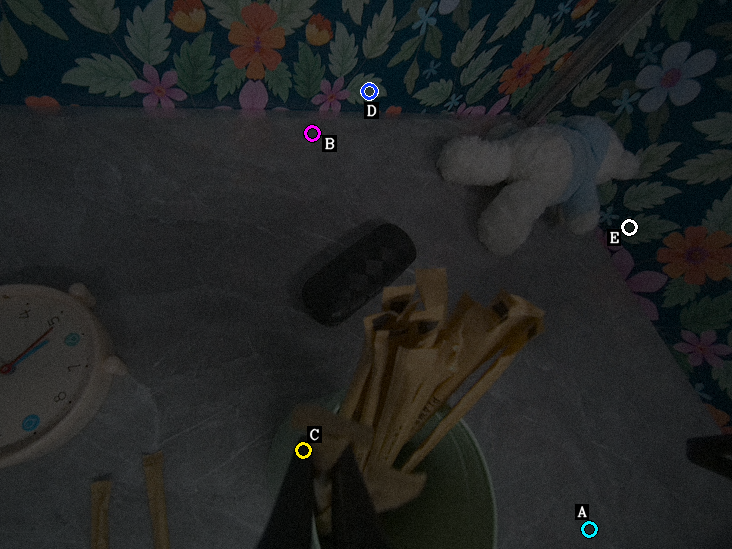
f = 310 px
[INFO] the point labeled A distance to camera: 0.369 m.
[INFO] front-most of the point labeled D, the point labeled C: The point labeled C.
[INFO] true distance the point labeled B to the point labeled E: 0.608 m.
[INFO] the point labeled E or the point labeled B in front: The point labeled B.
